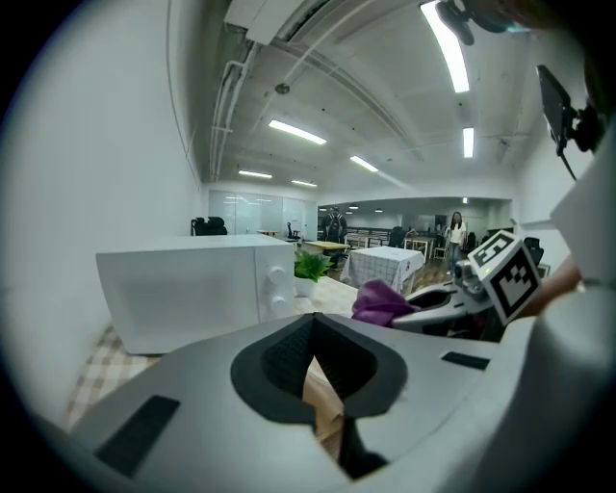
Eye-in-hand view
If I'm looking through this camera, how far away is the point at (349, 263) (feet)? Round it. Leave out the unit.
6
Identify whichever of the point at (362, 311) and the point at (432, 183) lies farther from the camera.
point at (432, 183)
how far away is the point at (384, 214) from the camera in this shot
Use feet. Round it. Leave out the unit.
16
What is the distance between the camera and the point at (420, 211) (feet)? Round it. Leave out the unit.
14
